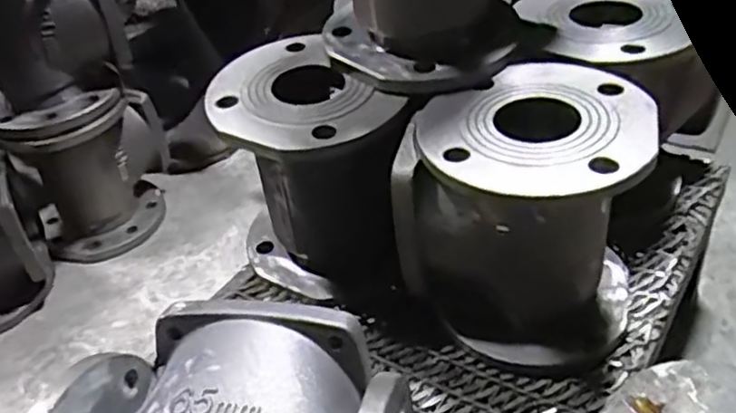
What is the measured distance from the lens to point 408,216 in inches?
21.31

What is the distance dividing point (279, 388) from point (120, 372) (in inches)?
4.28

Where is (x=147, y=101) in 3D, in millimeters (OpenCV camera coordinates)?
(-340, -161, 1045)

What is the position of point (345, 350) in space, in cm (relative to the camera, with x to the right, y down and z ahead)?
(-1.5, 9.6, 45.4)

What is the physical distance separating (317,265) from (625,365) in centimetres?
29.6

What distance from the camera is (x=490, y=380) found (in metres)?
0.58

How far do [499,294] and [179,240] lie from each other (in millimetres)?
632

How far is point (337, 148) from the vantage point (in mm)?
540

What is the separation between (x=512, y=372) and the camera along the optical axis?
1.900 ft

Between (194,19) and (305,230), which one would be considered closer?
(305,230)

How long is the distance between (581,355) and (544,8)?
1.053 feet

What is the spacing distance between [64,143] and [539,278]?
691 mm

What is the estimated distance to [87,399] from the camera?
0.41 meters

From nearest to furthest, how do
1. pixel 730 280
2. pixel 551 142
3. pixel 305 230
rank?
pixel 551 142 < pixel 305 230 < pixel 730 280

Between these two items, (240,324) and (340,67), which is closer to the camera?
(240,324)

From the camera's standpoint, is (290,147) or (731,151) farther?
(731,151)

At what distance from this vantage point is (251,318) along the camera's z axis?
458 millimetres

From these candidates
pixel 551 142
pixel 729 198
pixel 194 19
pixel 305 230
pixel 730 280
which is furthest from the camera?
pixel 194 19

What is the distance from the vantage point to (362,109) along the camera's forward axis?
562 millimetres

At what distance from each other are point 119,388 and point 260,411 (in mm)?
105

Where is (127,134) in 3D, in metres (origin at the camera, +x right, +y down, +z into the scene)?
(-0.371, -0.111, 1.045)

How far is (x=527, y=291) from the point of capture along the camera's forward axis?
1.850 ft

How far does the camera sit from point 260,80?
0.61 meters
